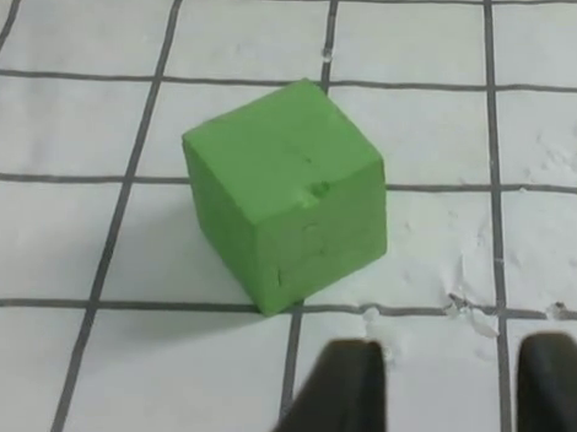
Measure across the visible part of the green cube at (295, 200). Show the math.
Physical size ≈ 4.8 cm
Opposite edges: (242, 105), (339, 279)
Size in the image = sqrt((339 - 242)^2 + (279 - 105)^2) = 199 px
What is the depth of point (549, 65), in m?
0.331
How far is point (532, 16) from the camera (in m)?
0.347
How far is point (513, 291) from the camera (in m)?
0.270
